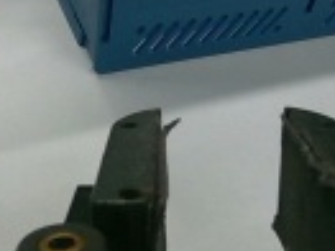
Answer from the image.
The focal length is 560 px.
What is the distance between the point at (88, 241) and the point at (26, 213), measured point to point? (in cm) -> 9.2 cm
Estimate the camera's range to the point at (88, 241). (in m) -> 0.071 m
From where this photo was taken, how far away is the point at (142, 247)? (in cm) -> 7.5 cm
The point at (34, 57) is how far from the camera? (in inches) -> 7.8 in
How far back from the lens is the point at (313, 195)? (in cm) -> 8.4 cm
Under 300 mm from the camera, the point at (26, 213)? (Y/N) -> Y
